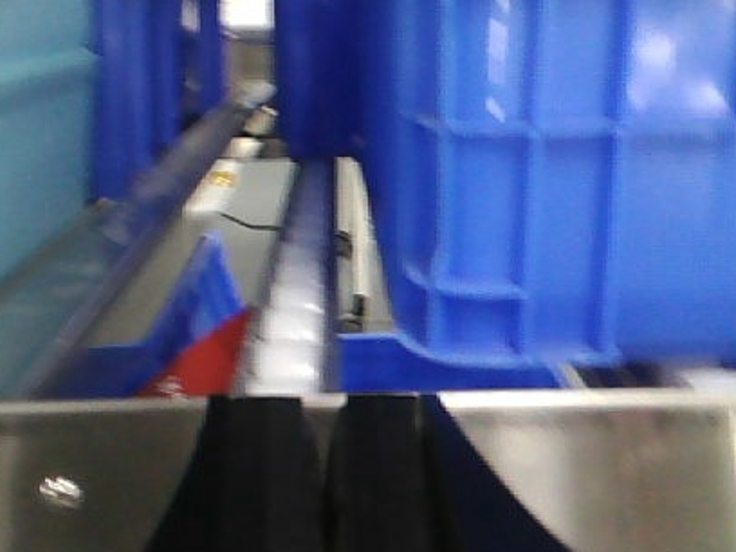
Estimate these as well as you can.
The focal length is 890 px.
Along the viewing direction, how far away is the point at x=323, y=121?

Its depth is about 73.4 centimeters.

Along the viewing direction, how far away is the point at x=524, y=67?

Its depth is about 28.5 centimeters.

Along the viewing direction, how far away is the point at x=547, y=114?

Its depth is about 28.9 centimeters.

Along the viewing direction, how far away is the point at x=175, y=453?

Its depth is about 25.1 centimeters.

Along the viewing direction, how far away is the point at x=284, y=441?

Its depth is about 10.4 centimeters.

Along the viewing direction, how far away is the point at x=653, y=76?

Its depth is about 28.5 centimeters.

